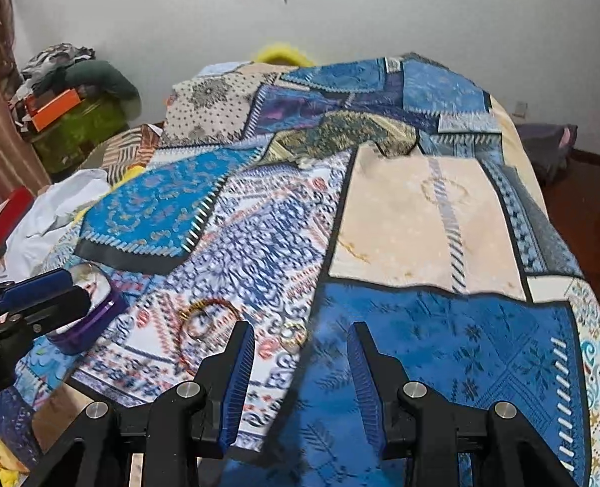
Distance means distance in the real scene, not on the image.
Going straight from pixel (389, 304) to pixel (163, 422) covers 0.168 m.
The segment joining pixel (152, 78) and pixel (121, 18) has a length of 0.437 m.
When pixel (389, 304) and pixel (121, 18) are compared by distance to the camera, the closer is pixel (389, 304).
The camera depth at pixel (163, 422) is 0.061 m.
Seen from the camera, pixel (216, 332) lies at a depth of 0.205 m.
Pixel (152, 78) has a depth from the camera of 1.437 m.
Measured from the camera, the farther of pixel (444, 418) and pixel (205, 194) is pixel (205, 194).
